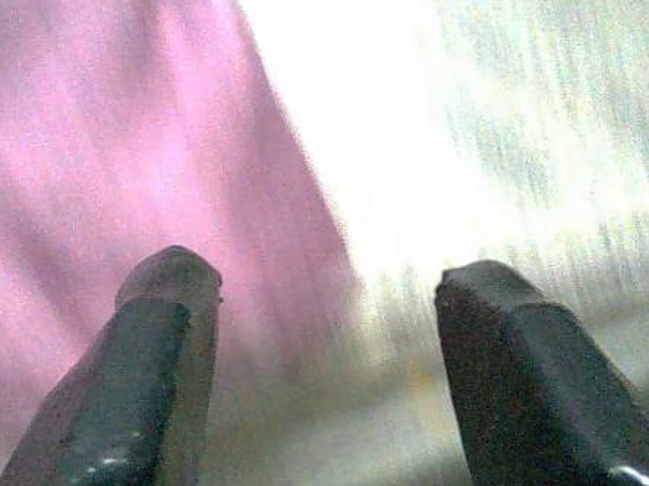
**Tell me the distance from the viewpoint to point [514, 401]. (Unit: centimetres)**
7.2

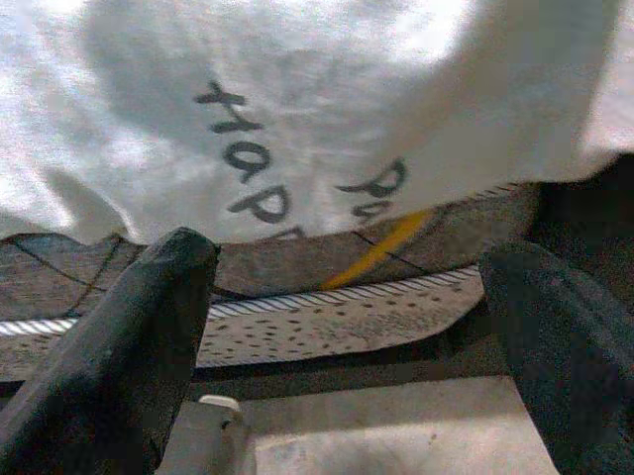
**Tell me the distance from the viewpoint to point [561, 449]. (Unit: centimetres)**
7.1

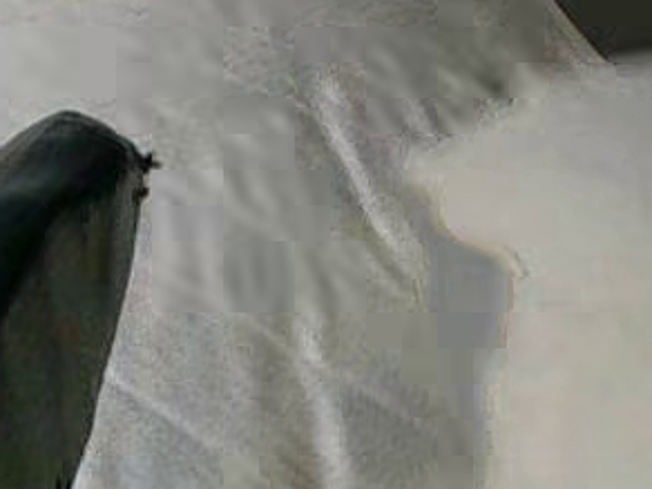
**Tell me the distance from the viewpoint to point [110, 445]. (Unit: centimetres)**
59.2

